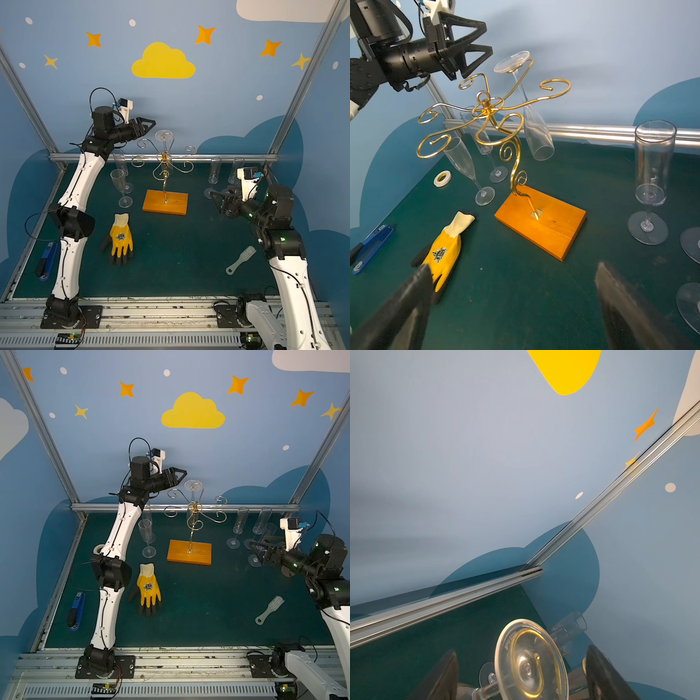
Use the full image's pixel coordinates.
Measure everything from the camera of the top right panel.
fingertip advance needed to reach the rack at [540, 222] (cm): 31.3
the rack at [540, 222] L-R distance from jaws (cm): 7.6 to the right
